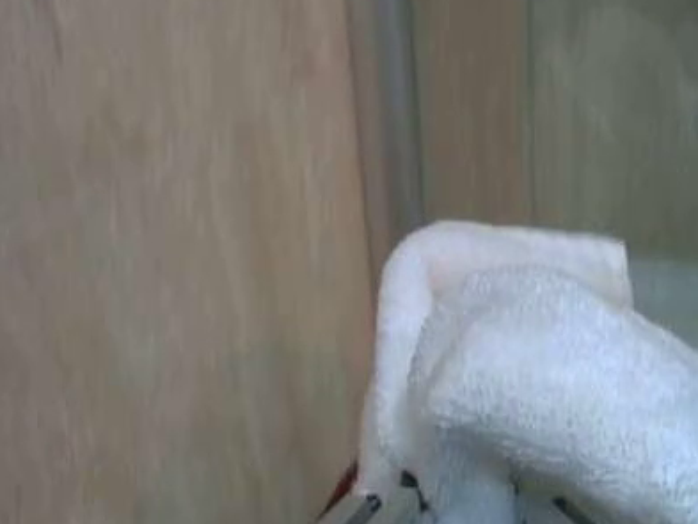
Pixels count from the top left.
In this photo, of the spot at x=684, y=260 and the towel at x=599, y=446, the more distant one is the spot at x=684, y=260.
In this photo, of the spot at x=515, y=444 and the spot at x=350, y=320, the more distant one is the spot at x=350, y=320.
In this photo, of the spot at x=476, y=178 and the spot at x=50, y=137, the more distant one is the spot at x=476, y=178.
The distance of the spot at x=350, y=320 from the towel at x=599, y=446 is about 346 millimeters.
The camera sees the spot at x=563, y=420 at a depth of 136 millimeters.
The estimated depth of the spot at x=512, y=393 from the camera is 140 millimeters.
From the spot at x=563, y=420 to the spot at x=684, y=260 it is 386 millimeters.
